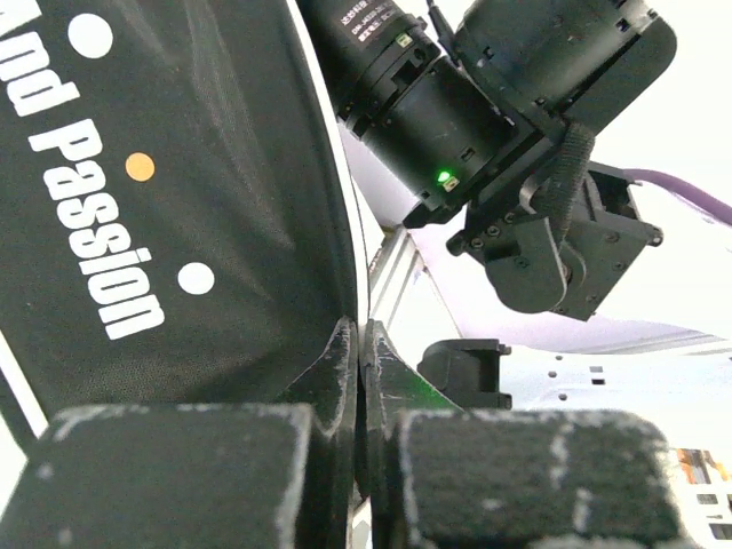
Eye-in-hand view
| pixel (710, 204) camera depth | 7.7 in. |
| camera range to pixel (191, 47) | 6.6 in. |
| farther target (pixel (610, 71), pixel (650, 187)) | Pixel (650, 187). |
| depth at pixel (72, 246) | 6.6 in. |
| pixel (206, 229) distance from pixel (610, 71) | 6.3 in. |
